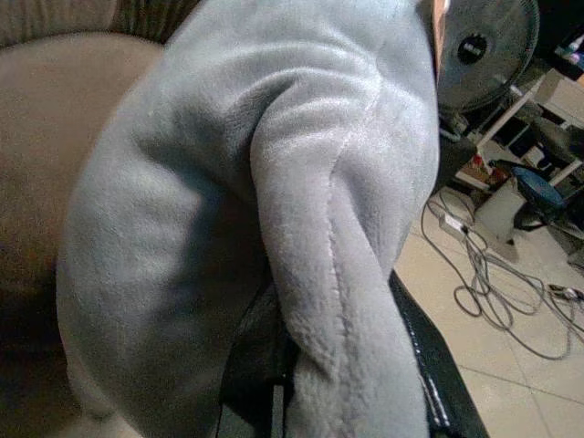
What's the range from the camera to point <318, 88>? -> roughly 91 mm
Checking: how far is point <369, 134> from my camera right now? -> roughly 82 mm
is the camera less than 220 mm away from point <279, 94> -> yes
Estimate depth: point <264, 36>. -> roughly 110 mm
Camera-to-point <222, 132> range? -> roughly 95 mm
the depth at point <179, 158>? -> roughly 102 mm
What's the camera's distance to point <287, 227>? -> roughly 63 mm
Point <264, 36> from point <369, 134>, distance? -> roughly 52 mm
